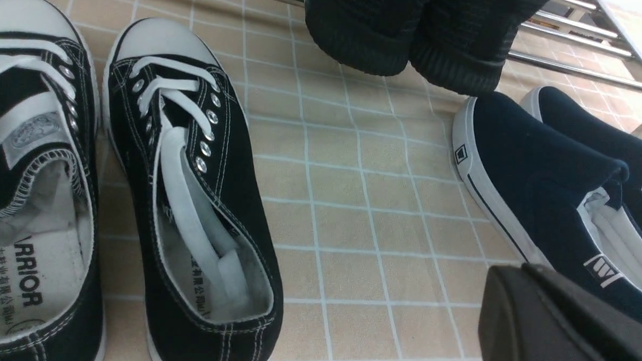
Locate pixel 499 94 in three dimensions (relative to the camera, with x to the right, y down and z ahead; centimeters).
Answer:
(17.0, -8.2, 46.0)

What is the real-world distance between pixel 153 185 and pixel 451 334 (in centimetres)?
22.7

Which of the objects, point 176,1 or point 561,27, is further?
point 561,27

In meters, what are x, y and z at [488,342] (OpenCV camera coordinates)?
(0.038, 0.036, 0.108)

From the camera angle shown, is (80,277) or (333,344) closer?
(80,277)

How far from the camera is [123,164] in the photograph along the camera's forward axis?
0.997 ft

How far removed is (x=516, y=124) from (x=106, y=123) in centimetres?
33.4

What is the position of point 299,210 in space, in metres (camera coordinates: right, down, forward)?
(-0.016, 0.022, 0.356)

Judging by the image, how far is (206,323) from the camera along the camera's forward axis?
8.07 inches

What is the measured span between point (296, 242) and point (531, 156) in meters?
0.218

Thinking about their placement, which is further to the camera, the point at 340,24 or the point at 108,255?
the point at 340,24

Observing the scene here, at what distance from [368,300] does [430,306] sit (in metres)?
0.049

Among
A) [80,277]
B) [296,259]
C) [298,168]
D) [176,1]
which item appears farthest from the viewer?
[176,1]

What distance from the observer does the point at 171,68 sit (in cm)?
30.8

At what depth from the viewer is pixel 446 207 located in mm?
411

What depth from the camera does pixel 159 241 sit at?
0.227m

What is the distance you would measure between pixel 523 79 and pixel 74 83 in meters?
0.500

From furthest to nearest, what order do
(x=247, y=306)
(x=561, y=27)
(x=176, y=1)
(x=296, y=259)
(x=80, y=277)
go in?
(x=561, y=27), (x=176, y=1), (x=296, y=259), (x=80, y=277), (x=247, y=306)

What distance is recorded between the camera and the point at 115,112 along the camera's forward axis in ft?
0.974

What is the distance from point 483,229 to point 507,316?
1.084 ft

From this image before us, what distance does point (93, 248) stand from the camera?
218mm

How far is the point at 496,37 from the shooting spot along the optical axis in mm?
361

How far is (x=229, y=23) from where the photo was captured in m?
0.458
